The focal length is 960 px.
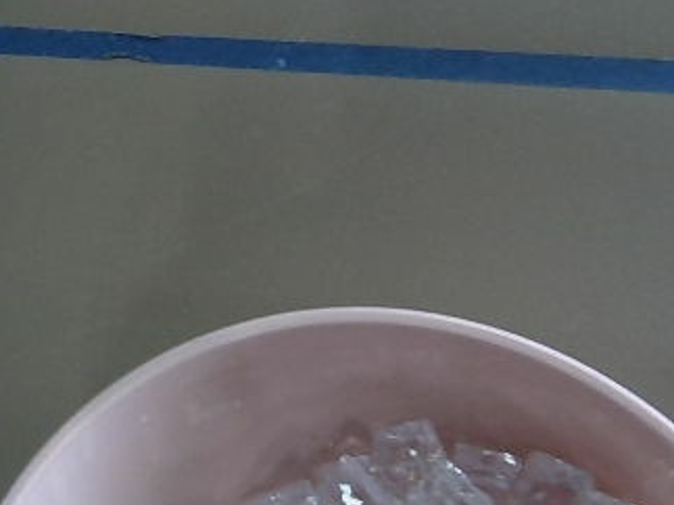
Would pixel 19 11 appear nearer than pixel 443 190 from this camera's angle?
No

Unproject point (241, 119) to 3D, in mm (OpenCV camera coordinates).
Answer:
(-32, -44, 322)

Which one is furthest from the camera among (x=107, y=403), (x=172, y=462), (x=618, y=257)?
(x=618, y=257)

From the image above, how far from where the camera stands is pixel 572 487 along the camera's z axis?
0.264 metres

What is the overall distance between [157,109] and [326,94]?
0.058 metres

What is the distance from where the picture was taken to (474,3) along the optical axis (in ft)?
1.020

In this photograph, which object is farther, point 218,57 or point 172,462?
point 218,57

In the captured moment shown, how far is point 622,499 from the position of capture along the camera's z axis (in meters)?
0.258

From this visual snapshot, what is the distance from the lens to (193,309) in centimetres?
31.9

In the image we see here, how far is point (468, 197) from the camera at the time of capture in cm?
30.6

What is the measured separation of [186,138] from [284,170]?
3.6 centimetres

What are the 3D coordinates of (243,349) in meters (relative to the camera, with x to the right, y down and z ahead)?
(-0.022, 0.022, 0.221)

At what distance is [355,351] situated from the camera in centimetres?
23.5

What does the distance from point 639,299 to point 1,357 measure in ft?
0.696

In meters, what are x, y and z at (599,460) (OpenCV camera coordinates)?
(0.069, 0.055, 0.253)

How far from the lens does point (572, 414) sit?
0.236 m

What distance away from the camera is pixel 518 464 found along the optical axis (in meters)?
0.268

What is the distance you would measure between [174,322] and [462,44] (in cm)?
13.0

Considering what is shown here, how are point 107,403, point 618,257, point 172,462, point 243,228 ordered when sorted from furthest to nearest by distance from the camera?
point 243,228 > point 618,257 > point 172,462 > point 107,403

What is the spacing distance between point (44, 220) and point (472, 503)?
173mm

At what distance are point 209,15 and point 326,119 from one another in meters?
0.054

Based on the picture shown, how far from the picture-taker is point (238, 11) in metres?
0.324

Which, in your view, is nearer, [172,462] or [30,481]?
[30,481]
